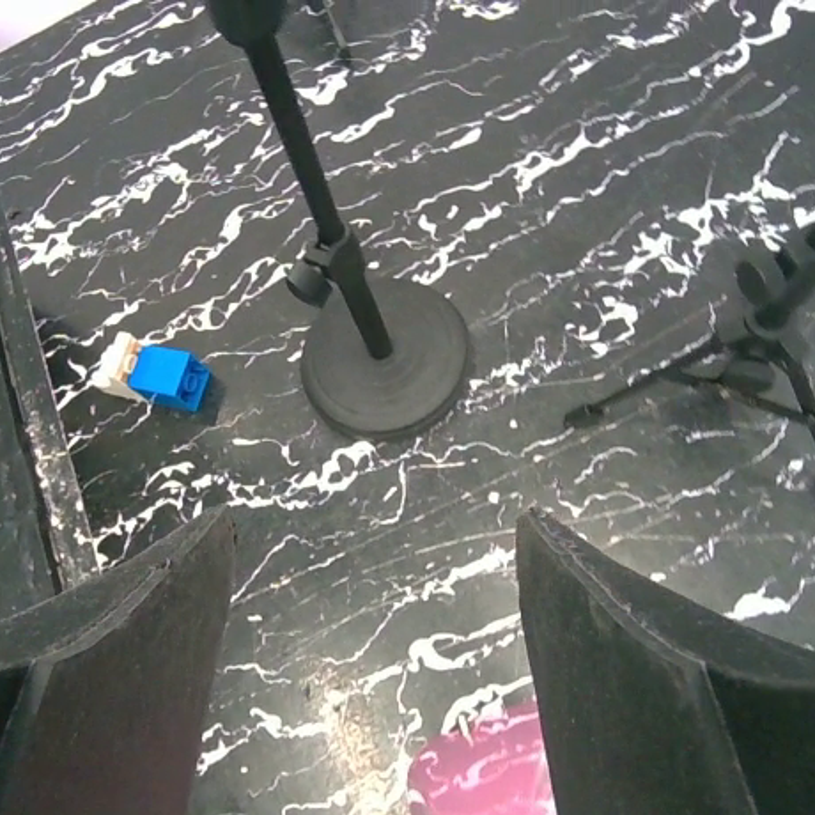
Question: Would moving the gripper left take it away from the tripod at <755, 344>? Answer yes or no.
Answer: yes

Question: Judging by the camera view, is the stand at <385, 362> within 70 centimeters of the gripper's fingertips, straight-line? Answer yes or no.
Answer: yes

